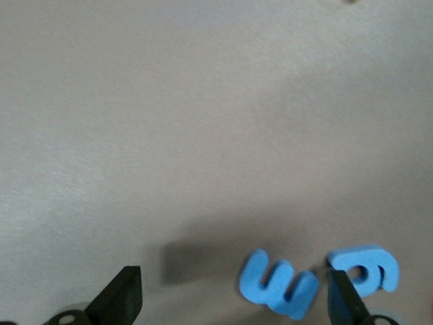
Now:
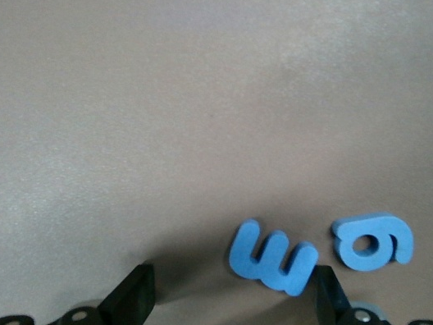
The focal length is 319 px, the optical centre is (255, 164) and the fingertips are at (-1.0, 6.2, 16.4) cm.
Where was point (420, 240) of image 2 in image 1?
[404, 271]
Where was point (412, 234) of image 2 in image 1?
[398, 265]
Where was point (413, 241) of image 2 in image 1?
[399, 272]
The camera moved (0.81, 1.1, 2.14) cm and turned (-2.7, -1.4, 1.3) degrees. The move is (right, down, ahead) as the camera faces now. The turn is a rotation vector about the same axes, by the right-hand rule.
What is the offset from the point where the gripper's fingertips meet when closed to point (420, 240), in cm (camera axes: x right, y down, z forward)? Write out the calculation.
In image 1: (404, 271)
Lens distortion: small
Without the rotation = (404, 271) rotated by (2.7, 1.4, -1.3) degrees = (414, 252)
Shift in y = 252 - 240 = 12 px
Pixels from centre = 252 - 164 = 88 px
Depth = (focal length * move down - pixels from centre * move ahead) / shift = (319 * 1.1 - 88 * 2.14) / 12 = (350.9 - 188.32) / 12 = 162.58 / 12 = 13.5 cm
Right of the camera = (x - centre x) * depth / focal length = (420 - 255) * 13.5 / 319 = 7.0 cm
Down from the camera = (y - centre y) * depth / focal length = (240 - 164) * 13.5 / 319 = 3.2 cm
From the fingertips = (right, down, depth) - fingertips = (7.0, 3.2, 13.5) - (-1.0, 6.2, 16.4) = (8.0, -3.0, -2.9) cm
Between the fingers? no
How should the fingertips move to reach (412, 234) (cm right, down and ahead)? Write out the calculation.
In image 1: (398, 265)
Lens distortion: small, but the point shifts too little to triangulate reliably
Depth: about 14.4 cm
Right of the camera = (x - centre x) * depth / focal length = (412 - 255) * 14.4 / 319 = 7.1 cm
Down from the camera = (y - centre y) * depth / focal length = (234 - 164) * 14.4 / 319 = 3.2 cm
From the fingertips = (right, down, depth) - fingertips = (7.1, 3.2, 14.4) - (-1.0, 6.2, 16.4) = (8.1, -3.0, -2.0) cm
Between the fingers? no
